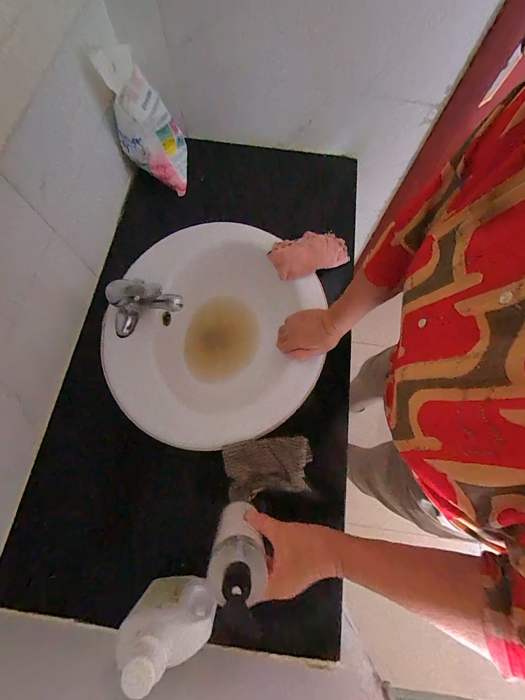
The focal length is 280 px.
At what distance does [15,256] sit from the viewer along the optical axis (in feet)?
1.552

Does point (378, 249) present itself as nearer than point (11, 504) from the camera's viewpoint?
Yes

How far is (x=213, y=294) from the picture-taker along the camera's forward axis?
0.683 m

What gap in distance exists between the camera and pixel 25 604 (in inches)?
17.15

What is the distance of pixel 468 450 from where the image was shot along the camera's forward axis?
22.2 cm

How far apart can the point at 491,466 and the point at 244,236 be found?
61.6 centimetres

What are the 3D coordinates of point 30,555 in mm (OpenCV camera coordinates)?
(-377, 335, 462)

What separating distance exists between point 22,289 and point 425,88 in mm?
870

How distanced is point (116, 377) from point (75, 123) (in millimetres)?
499

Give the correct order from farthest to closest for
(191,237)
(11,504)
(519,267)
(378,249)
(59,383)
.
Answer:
(191,237)
(59,383)
(11,504)
(378,249)
(519,267)

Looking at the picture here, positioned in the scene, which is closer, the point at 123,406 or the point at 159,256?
the point at 123,406

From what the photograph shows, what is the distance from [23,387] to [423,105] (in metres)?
0.983

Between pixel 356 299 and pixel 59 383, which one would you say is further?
pixel 59 383

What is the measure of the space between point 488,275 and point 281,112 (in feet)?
2.967

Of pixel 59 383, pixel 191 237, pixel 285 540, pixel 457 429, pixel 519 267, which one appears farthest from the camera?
pixel 191 237

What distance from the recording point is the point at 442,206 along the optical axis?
12.36 inches

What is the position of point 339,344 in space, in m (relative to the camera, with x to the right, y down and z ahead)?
(0.151, -0.011, 0.557)

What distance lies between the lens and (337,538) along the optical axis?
37.1 cm

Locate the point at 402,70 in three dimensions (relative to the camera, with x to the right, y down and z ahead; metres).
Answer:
(0.270, -0.536, 0.547)

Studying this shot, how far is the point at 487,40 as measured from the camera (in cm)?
50.1

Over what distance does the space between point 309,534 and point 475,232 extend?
15.16 inches

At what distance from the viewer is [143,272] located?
614 mm

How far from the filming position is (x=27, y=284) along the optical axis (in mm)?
505
